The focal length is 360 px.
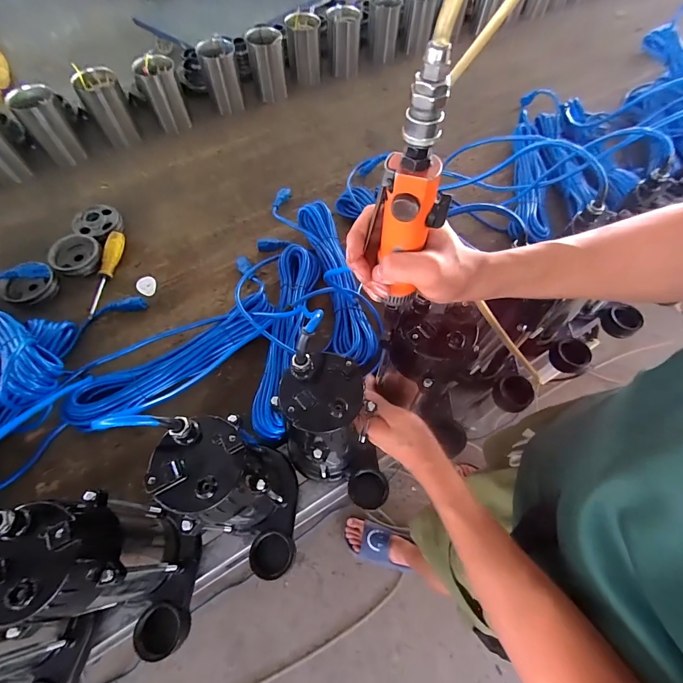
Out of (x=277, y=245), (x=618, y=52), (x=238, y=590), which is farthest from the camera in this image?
(x=618, y=52)

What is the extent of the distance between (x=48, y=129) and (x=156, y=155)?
0.219m

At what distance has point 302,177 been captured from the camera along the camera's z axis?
0.849 m

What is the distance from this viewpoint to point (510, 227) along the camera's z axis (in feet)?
2.504

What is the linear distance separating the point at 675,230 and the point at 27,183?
3.815ft

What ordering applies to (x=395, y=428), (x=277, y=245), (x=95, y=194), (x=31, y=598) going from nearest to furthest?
(x=31, y=598)
(x=395, y=428)
(x=277, y=245)
(x=95, y=194)

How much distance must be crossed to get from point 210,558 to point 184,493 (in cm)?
24.3

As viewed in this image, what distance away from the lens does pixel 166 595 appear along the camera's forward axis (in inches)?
17.27

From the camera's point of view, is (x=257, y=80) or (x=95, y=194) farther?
(x=257, y=80)

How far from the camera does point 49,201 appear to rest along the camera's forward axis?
81.2 cm

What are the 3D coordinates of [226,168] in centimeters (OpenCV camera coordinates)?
(-27.4, -41.2, 85.3)

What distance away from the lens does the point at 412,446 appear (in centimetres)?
43.7

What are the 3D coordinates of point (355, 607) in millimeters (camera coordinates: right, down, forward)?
(45, 840, 1131)

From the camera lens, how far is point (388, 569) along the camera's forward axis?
1.185 metres

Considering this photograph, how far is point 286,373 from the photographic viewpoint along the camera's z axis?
1.856 feet

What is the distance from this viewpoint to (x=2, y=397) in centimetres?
50.3

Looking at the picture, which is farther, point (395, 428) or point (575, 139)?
point (575, 139)

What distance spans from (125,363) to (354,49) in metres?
1.040

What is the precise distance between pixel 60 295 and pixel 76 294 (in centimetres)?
2.6

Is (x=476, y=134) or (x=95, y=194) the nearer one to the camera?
(x=95, y=194)

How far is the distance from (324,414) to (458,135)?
93.1 cm

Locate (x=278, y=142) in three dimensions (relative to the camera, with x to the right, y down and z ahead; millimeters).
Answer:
(-160, -503, 907)

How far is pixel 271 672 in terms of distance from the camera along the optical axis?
1.052 m
